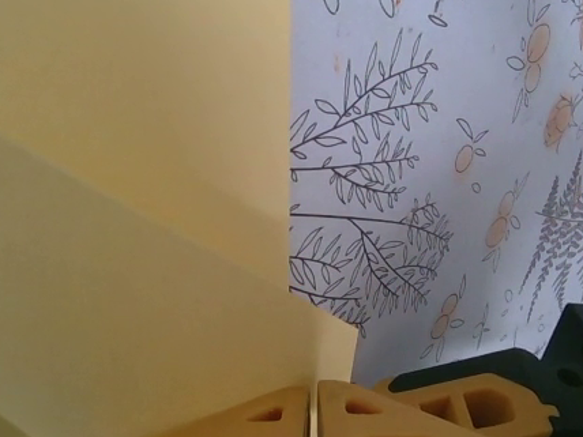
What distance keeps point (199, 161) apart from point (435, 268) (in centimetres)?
9.7

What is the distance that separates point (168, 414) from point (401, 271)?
0.285ft

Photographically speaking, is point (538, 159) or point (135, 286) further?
point (538, 159)

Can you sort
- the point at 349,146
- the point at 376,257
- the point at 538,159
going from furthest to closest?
the point at 538,159
the point at 376,257
the point at 349,146

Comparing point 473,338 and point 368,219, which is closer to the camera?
point 368,219

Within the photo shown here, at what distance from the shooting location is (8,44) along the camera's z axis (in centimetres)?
6.1

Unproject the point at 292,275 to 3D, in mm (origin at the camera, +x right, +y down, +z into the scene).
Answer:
(0, 12, 116)

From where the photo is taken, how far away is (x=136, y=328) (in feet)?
0.218

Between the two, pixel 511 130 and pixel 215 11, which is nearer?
pixel 215 11

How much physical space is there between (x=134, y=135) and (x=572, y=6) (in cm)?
14.6

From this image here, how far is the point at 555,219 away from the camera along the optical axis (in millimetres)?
213

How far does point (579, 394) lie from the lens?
0.418 feet

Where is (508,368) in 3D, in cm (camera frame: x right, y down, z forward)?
(5.4, 3.8, 13.3)

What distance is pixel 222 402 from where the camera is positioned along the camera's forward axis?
0.080 m

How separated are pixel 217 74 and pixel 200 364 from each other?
4.3 centimetres

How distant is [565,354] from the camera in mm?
146

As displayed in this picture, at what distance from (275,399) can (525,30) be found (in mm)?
121

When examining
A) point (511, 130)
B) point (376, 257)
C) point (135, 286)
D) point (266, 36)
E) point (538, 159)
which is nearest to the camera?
point (135, 286)

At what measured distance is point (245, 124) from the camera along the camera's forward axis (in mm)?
88

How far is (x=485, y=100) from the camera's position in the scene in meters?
0.144

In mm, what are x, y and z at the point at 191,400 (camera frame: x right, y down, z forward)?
(-14, 26, 76)

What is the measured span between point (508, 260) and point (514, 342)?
5.6cm

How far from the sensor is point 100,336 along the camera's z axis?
0.209 ft
